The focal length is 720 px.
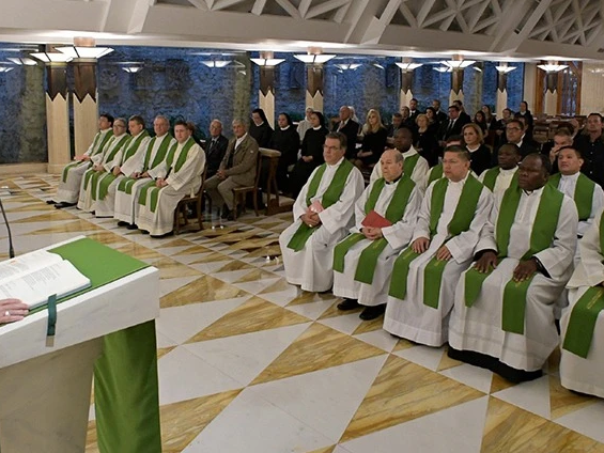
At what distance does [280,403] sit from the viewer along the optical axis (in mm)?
4312

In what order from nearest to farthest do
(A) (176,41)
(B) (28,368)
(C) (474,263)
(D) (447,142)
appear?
(B) (28,368) → (C) (474,263) → (D) (447,142) → (A) (176,41)

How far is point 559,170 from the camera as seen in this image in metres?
5.90

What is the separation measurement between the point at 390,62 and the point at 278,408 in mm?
18163

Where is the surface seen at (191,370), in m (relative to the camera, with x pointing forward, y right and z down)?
(4.78, -0.73, 0.95)

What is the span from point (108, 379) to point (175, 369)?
5.64 feet

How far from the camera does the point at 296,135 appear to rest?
11615 mm

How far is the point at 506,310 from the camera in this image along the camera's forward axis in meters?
4.71

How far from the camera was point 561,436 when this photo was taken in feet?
13.0

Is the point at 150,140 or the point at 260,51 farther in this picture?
the point at 260,51

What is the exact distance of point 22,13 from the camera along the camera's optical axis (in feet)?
29.7

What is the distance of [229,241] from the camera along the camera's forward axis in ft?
28.1

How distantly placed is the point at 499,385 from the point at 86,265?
300 centimetres

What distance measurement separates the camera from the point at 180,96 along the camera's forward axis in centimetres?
1719

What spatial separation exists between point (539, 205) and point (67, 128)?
11659mm

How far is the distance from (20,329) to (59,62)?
1291 centimetres

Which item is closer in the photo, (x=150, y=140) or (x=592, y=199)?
(x=592, y=199)

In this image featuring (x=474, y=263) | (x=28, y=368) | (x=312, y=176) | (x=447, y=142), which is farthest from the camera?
(x=447, y=142)

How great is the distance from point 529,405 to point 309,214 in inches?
107

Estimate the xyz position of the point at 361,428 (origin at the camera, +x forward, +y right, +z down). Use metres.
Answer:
(4.03, 0.33, 1.12)

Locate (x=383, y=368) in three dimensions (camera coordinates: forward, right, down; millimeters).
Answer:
(4865, 538, 942)

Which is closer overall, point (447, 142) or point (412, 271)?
point (412, 271)

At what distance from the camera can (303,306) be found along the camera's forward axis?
6121 mm
